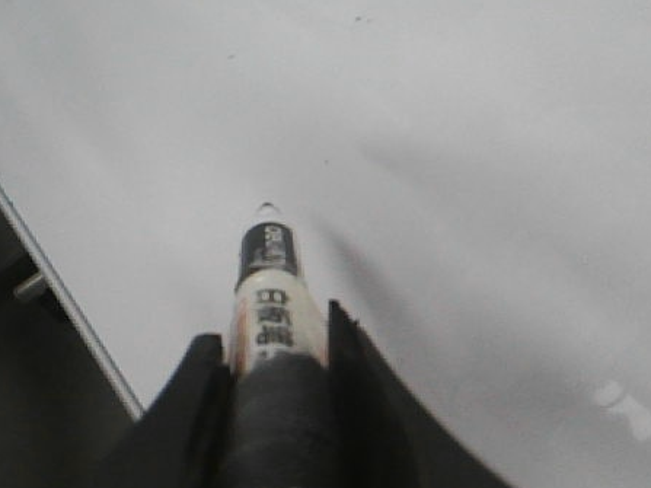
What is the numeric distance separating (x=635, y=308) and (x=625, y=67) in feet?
0.202

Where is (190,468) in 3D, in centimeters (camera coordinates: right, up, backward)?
(-1.4, -2.3, -7.6)

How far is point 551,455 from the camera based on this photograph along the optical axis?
22.8 cm

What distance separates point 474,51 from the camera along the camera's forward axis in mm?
203

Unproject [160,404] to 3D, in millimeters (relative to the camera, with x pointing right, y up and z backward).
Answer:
(-20, -20, -90)

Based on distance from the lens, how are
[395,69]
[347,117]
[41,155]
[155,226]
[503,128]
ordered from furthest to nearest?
[41,155]
[155,226]
[347,117]
[395,69]
[503,128]

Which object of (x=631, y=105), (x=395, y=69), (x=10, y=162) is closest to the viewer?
(x=631, y=105)

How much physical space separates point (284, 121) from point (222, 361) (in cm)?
18.2

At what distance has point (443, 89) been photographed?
0.214 m

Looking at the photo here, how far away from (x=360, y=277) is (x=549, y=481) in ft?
0.291

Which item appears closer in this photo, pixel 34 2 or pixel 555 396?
pixel 555 396

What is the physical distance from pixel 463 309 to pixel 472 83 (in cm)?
7.3

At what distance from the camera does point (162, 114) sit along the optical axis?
332mm

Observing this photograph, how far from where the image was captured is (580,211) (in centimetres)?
19.7

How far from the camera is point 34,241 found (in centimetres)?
51.3

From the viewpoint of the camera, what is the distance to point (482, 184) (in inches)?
8.49

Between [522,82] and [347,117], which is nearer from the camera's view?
[522,82]

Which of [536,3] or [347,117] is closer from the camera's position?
[536,3]

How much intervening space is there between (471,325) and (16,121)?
35.8 cm

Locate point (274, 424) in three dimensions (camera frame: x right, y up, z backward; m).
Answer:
(-0.006, -0.021, -0.085)

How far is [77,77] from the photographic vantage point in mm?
377

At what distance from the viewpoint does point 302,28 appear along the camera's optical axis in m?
0.252

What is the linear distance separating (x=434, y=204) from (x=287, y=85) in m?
0.076
